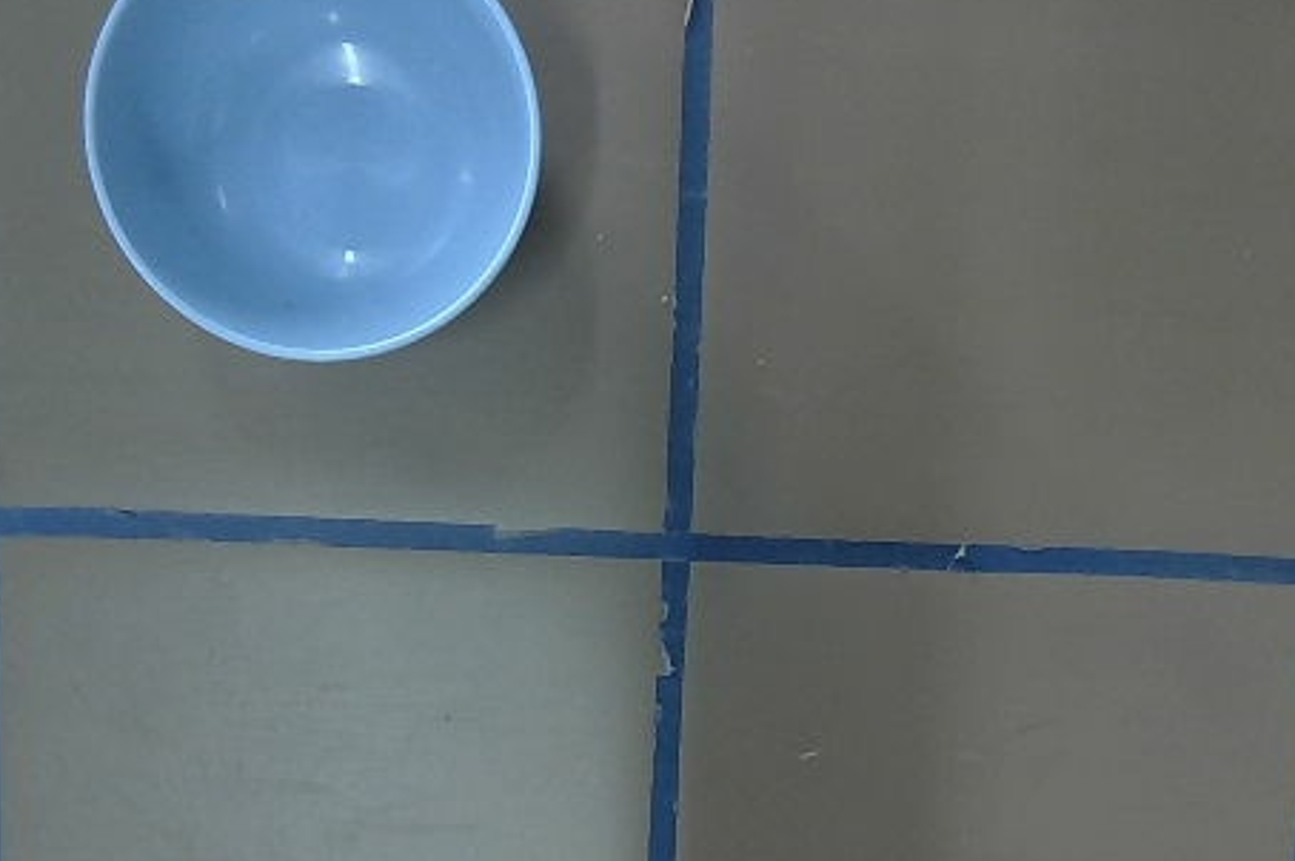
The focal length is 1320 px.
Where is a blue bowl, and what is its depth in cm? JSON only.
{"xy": [309, 129], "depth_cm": 44.0}
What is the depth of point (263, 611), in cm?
46.7
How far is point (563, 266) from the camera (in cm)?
45.7
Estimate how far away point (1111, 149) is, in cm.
46.0
